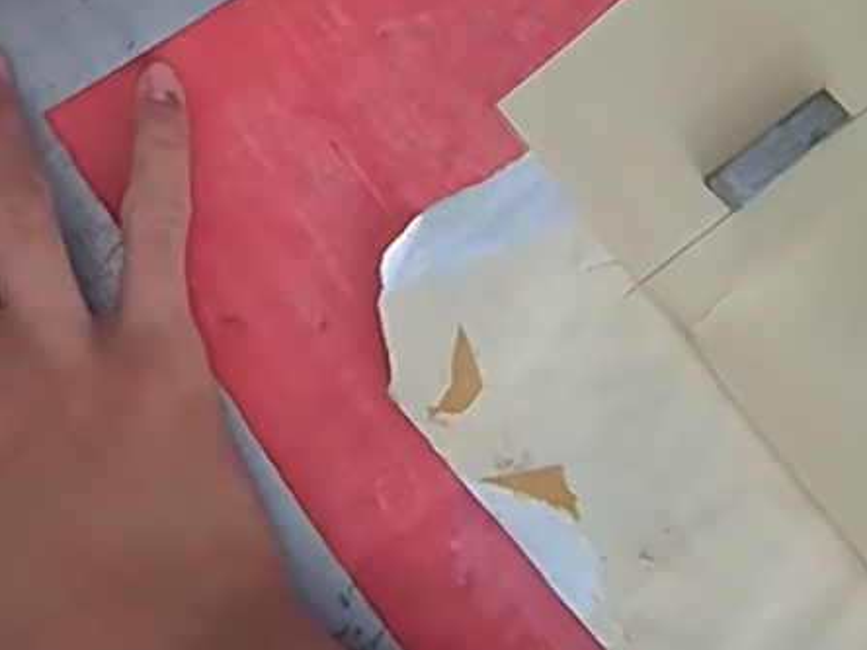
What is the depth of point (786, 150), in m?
0.257
